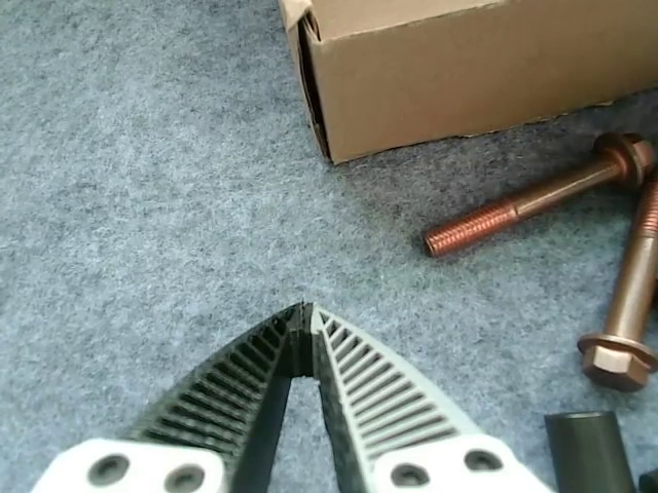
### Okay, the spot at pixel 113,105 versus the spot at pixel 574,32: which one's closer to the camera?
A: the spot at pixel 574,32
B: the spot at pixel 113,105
A

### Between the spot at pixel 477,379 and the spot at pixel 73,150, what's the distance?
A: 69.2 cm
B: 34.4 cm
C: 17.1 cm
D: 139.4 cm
C

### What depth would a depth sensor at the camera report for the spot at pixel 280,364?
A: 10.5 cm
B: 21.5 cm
A

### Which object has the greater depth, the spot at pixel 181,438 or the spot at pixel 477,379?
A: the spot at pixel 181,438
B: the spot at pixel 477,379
B

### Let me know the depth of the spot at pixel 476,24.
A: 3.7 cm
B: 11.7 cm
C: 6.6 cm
B

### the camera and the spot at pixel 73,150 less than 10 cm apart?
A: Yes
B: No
B

